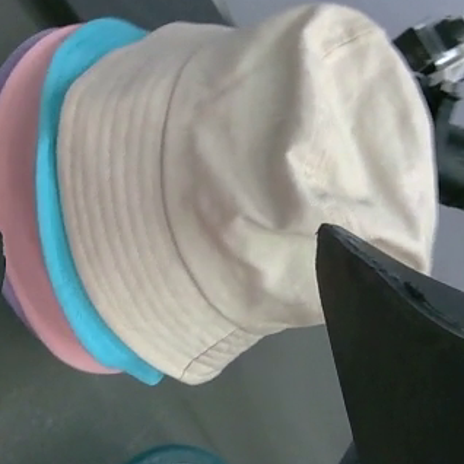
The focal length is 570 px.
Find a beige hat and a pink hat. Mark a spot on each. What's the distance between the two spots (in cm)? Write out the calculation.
Beige hat: pixel (215, 142), depth: about 25.8 cm
Pink hat: pixel (8, 156), depth: about 29.7 cm
Difference in the image plane: about 10.4 cm
Depth difference = 29.7 - 25.8 = 3.9 cm
Straight-line distance = sqrt(difference in the image plane^2 + depth difference^2) = sqrt(10.4^2 + 3.9^2) = 11.1 cm
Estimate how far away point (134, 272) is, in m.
0.272
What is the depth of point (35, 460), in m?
0.405
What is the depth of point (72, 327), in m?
0.288
